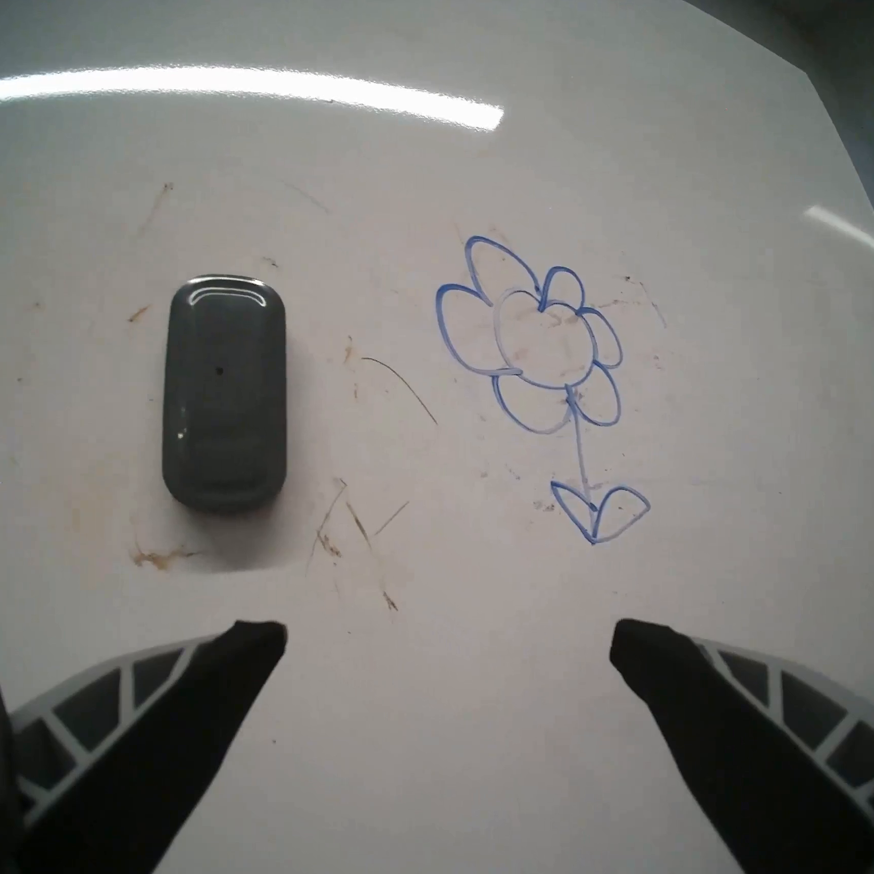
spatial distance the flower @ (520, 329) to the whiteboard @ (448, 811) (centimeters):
31.2
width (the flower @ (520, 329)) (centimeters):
15.6
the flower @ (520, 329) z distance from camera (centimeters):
34.4
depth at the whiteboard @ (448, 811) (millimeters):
274
